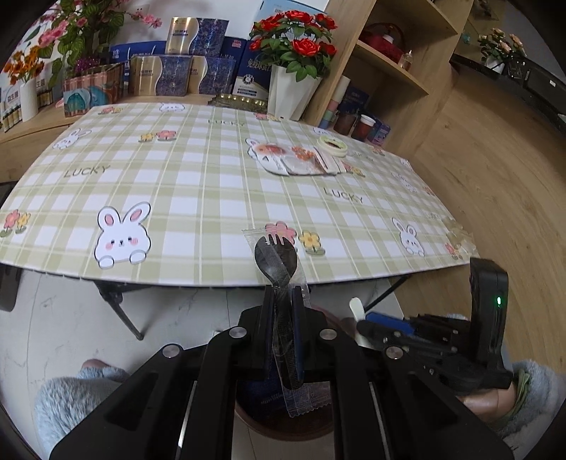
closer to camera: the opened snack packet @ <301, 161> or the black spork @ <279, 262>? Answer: the black spork
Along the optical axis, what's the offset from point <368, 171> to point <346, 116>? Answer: 0.219 m
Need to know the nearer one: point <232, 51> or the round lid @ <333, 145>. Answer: the round lid @ <333, 145>
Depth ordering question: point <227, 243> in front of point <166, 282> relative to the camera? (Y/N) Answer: N
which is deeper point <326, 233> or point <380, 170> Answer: point <380, 170>
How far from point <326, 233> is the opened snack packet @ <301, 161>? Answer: 0.186 m
